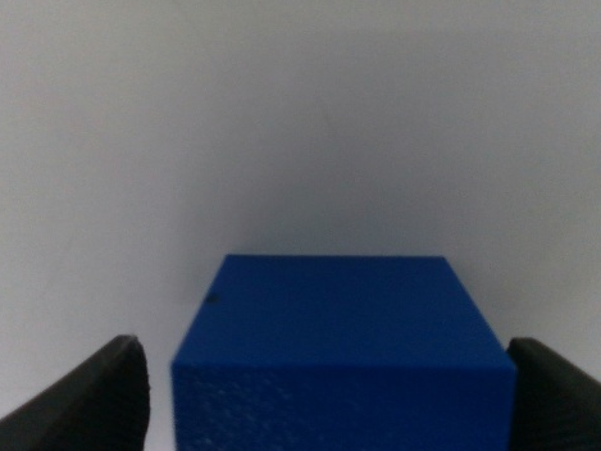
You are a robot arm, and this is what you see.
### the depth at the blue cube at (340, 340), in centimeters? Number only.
9.1

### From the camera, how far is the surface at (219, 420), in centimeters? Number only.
8.5

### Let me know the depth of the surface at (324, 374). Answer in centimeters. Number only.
8.3

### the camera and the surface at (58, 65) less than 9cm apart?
nope

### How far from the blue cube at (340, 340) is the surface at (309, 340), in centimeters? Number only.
0.5

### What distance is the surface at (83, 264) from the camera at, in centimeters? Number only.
13.3

